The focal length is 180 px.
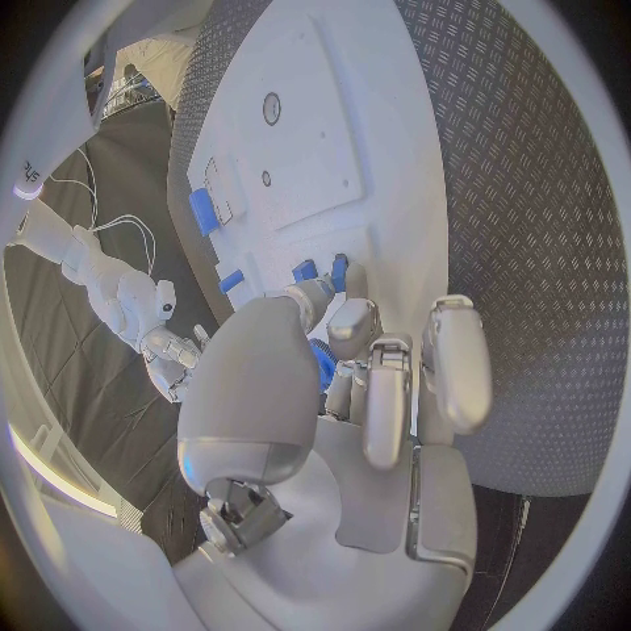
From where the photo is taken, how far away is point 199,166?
8.93 inches

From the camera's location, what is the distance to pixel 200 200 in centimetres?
22.3

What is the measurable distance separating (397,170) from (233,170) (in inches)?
7.08

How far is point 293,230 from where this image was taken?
15.8 cm

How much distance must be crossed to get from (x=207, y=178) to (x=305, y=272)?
0.196 m

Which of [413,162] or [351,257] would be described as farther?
[351,257]

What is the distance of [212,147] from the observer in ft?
0.596

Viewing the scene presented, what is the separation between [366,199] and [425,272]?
5.6 cm

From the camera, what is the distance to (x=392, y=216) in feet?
0.335

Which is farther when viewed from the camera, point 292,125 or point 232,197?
point 232,197

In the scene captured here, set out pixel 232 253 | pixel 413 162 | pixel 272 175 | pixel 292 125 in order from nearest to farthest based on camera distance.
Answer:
pixel 413 162
pixel 292 125
pixel 272 175
pixel 232 253

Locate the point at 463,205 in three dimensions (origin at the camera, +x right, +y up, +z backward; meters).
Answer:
(0.087, 0.054, -0.078)

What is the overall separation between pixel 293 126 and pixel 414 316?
14.8 cm

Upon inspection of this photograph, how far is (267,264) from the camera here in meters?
0.206

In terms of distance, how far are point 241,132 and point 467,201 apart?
0.206 m

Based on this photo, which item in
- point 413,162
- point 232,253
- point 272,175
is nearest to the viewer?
point 413,162

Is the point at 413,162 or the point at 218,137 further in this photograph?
the point at 218,137

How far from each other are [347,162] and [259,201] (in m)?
0.107

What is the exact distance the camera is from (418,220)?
9.3 cm

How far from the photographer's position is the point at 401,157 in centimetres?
8.2

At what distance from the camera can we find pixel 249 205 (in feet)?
0.597

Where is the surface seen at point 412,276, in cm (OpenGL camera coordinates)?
(6.4, 2.3, -11.1)

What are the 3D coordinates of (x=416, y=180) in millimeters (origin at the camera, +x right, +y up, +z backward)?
(57, 65, -84)
